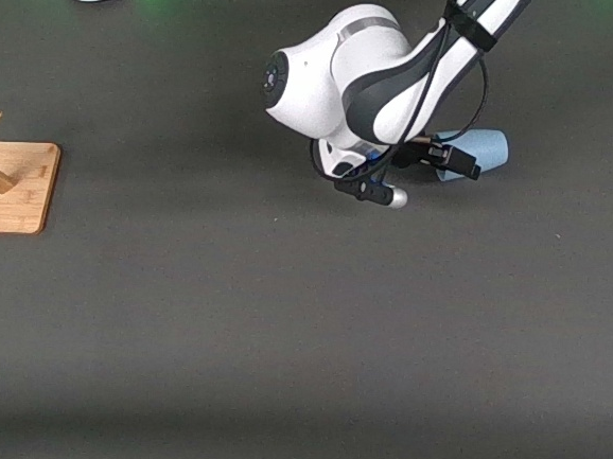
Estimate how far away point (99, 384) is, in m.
1.02
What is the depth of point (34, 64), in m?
1.22
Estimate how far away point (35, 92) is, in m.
1.21
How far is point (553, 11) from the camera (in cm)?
122.0
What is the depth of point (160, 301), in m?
1.07
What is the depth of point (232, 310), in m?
1.06
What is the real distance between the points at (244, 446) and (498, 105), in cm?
66.8
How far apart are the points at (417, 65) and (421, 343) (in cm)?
48.4
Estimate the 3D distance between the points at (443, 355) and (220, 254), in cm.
37.9
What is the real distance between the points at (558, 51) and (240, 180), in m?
0.59
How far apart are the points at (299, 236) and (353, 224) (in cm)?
8.8
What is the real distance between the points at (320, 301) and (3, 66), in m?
0.71
